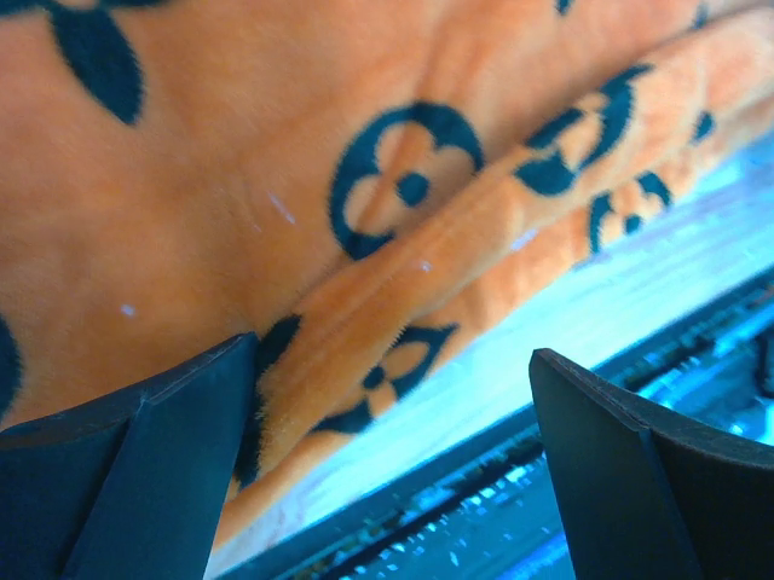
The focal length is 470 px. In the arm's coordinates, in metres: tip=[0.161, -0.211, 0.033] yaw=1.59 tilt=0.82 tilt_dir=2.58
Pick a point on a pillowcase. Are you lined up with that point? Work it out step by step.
Pillowcase: pixel (242, 181)
Going straight down, the gripper lands at: (369, 338)
Error right in the image ≈ -0.039 m
Error up in the image ≈ 0.052 m
Image right, in the arm's axes = (cos(yaw), sin(yaw)) = (cos(1.59), sin(1.59)) = (-0.019, 1.000)
Image up, in the arm's axes = (-sin(yaw), cos(yaw)) = (-1.000, -0.019)
Move = error right × image right + error up × image up = -0.039 × (-0.019, 1.000) + 0.052 × (-1.000, -0.019) = (-0.051, -0.040) m
Target = tip + move = (0.161, -0.211) + (-0.051, -0.040) = (0.110, -0.251) m
Length of the move = √((-0.051)² + (-0.040)²) = 0.065 m
Lined up (within 0.02 m)? 0.065 ≥ 0.02, so no
